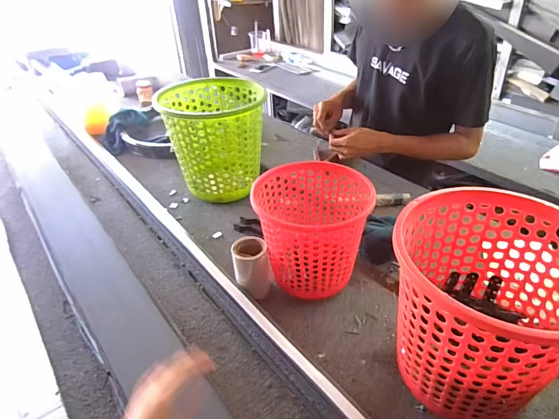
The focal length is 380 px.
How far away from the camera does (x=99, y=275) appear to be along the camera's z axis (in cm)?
79.0

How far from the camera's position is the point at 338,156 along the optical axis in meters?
1.134

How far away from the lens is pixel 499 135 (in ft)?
5.321

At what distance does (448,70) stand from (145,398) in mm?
926

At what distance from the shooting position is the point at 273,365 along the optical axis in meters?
0.599

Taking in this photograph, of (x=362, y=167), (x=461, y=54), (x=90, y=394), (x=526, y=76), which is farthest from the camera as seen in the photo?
(x=526, y=76)

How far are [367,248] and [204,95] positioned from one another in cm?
60.7

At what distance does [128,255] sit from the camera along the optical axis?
0.846m

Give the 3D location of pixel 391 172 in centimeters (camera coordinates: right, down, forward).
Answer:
(33.3, -10.9, 111.4)

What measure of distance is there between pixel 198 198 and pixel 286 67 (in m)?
1.919

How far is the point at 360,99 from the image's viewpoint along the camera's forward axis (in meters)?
1.167

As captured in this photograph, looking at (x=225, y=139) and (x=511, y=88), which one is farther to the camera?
(x=511, y=88)

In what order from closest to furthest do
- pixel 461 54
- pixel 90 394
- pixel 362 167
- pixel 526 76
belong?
1. pixel 90 394
2. pixel 461 54
3. pixel 362 167
4. pixel 526 76

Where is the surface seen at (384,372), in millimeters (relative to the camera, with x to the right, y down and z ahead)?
(163, 252, 577)

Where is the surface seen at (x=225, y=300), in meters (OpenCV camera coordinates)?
(-0.100, 0.171, 0.718)

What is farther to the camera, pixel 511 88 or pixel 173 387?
pixel 511 88

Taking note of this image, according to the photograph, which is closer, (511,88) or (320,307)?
(320,307)

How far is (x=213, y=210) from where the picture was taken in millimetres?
993

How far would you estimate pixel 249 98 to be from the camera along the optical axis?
1.004m

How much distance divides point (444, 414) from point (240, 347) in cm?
32.1

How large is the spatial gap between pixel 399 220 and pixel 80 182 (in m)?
0.970

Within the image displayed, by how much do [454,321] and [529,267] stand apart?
0.231 m

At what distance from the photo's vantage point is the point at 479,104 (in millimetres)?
928
